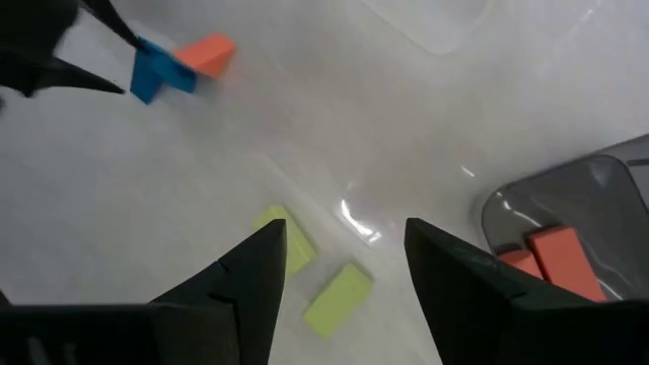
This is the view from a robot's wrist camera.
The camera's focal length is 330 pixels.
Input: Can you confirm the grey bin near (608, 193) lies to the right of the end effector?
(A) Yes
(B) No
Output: (A)
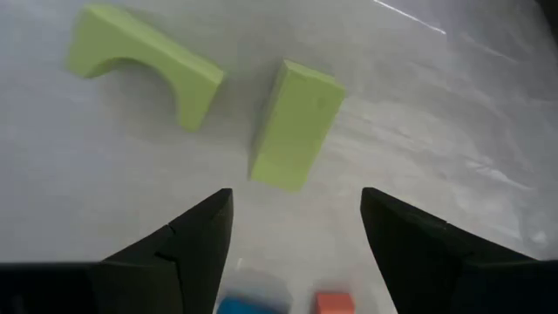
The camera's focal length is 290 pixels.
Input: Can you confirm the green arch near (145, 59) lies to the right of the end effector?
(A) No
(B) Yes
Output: (A)
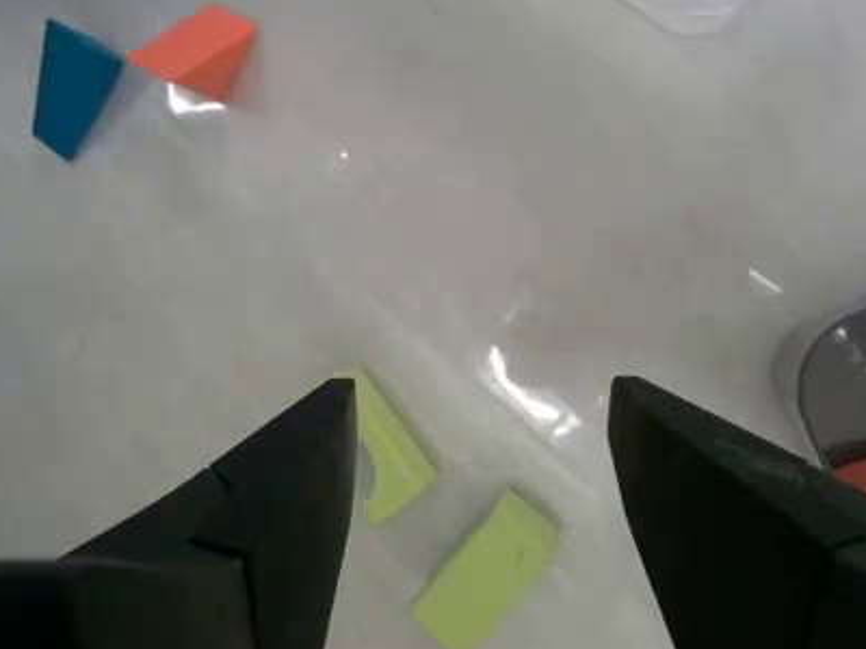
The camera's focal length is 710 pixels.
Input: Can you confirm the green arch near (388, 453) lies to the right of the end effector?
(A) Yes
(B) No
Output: (B)
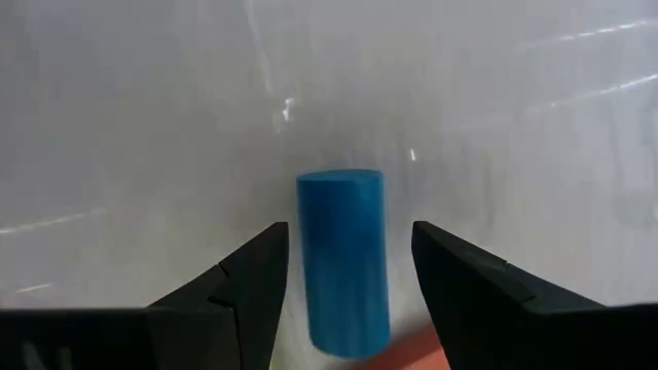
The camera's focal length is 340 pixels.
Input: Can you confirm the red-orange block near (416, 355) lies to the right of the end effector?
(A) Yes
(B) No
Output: (A)
